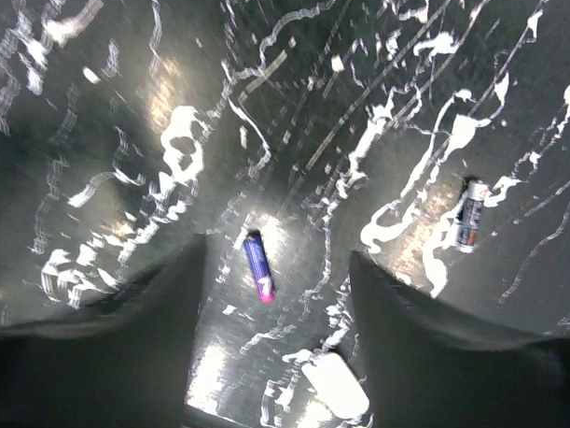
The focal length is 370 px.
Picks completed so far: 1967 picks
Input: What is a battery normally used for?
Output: It supplies electrical power to small devices.
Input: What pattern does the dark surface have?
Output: White marble-like veins
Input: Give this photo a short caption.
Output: Small objects on a dark marbled surface
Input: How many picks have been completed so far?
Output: 1967 picks
Input: Which is farther away in this picture, the blue battery at <257, 266> or point <305, 379>?
Output: Point <305, 379>.
Input: Does point <241, 178> fall at a range of less than 10 inches from the camera? Yes or no?
Output: Yes
